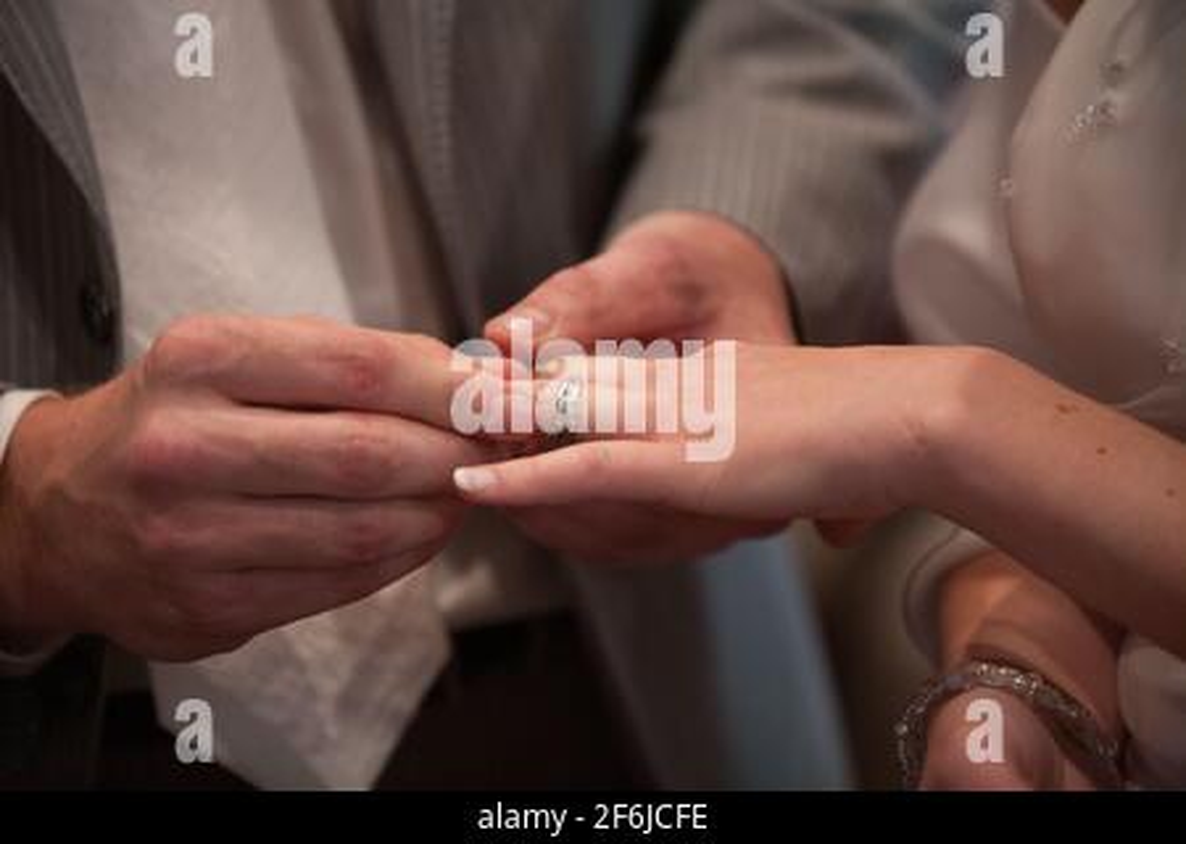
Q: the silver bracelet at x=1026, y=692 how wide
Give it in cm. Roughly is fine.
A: Just about 7 centimetres.
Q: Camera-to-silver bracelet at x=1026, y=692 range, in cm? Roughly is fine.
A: Looks like 60 centimetres.
